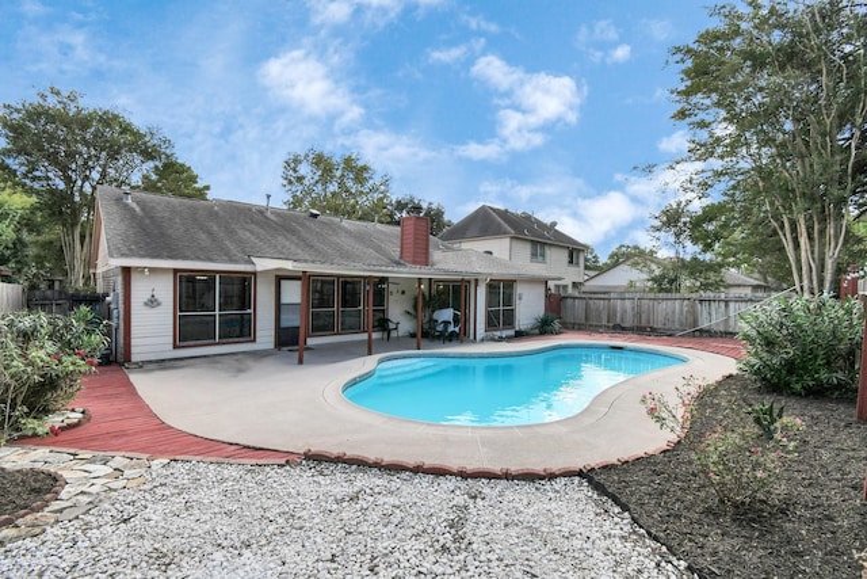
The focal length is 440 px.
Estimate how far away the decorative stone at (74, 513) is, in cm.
343.6
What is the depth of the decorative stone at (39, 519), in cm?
330.9
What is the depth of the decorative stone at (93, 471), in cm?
420.7
